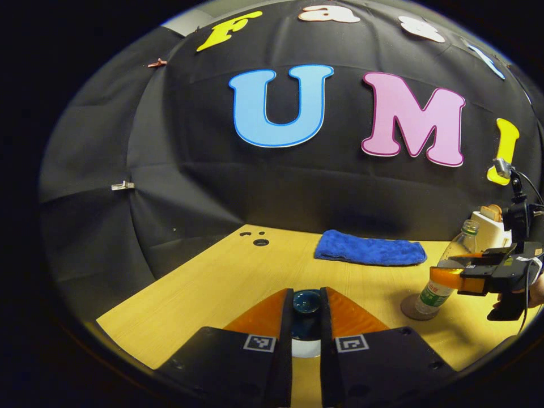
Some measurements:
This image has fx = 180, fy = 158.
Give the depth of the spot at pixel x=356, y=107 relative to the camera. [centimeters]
39.5 centimeters.
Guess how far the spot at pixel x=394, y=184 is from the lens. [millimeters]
441 millimeters.
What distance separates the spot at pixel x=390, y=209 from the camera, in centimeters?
47.7 centimeters.
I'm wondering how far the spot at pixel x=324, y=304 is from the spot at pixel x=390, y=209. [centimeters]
50.8 centimeters.
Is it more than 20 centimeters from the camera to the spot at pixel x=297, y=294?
No.
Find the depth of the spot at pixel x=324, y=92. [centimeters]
40.8 centimeters.
